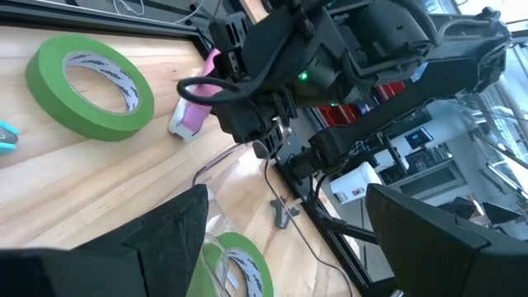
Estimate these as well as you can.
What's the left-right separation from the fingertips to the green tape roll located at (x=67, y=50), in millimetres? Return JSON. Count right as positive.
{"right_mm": -216}
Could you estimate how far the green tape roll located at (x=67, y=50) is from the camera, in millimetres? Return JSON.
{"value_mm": 272}
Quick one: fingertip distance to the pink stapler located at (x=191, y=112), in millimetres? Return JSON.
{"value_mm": 287}
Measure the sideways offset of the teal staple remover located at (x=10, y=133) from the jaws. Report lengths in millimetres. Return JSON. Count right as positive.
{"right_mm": -212}
